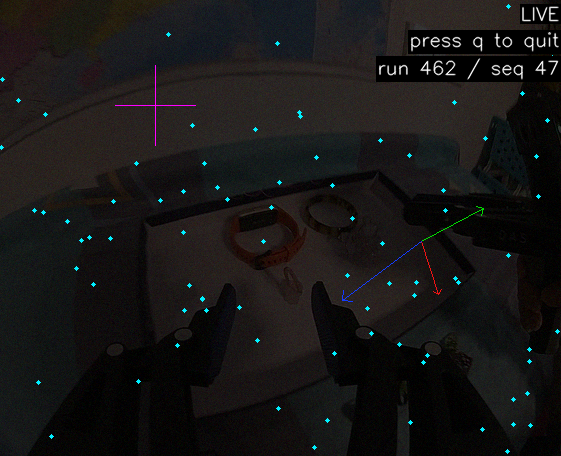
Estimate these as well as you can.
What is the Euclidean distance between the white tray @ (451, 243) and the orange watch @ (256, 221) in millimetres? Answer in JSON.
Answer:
{"answer_mm": 216}
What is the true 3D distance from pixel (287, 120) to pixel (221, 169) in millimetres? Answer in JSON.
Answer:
{"answer_mm": 115}
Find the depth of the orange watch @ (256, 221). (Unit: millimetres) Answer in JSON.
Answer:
{"answer_mm": 237}
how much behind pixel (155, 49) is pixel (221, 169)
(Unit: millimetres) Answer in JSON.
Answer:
{"answer_mm": 119}
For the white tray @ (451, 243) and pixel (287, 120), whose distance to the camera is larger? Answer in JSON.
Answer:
{"answer": "pixel (287, 120)"}
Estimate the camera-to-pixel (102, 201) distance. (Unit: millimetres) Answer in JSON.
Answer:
{"answer_mm": 246}
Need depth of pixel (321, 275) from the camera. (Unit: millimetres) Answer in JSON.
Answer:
{"answer_mm": 210}
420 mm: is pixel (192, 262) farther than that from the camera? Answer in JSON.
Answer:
{"answer": false}
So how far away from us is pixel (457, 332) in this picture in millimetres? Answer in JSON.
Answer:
{"answer_mm": 167}
